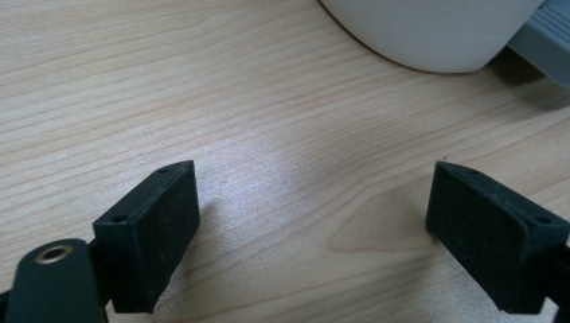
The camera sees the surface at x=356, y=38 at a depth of 15 centimetres.
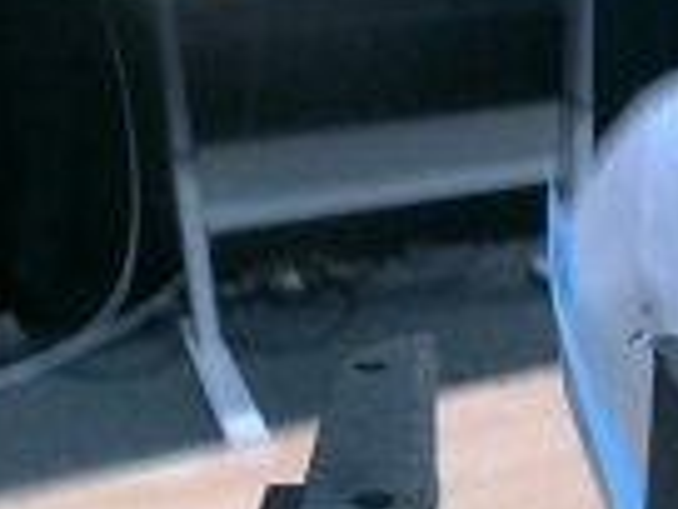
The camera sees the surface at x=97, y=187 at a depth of 202 centimetres.
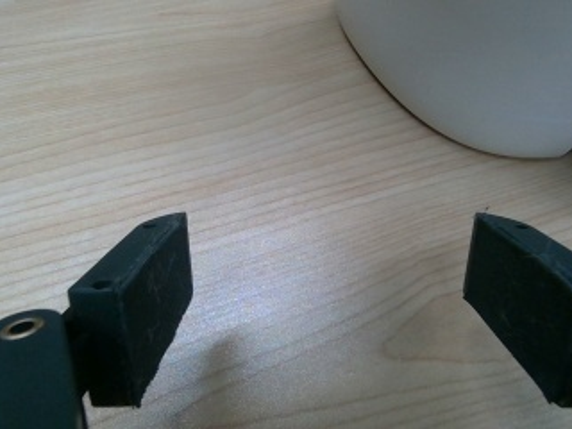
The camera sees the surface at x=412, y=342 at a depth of 11 centimetres.
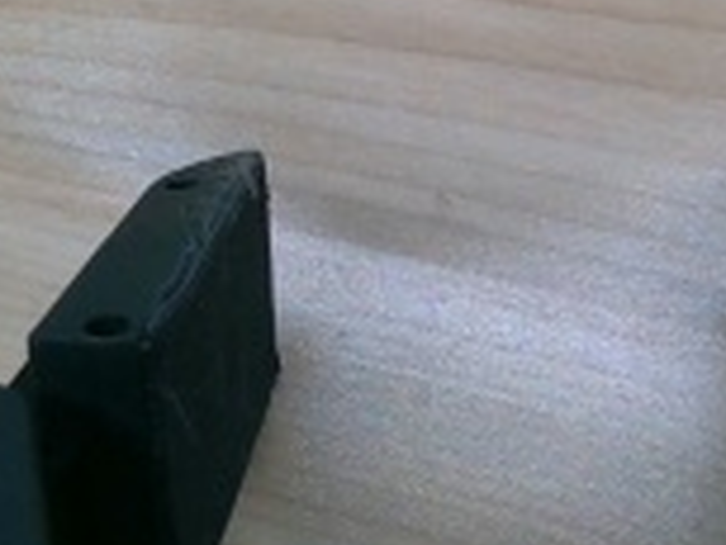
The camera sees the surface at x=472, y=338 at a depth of 11 centimetres.
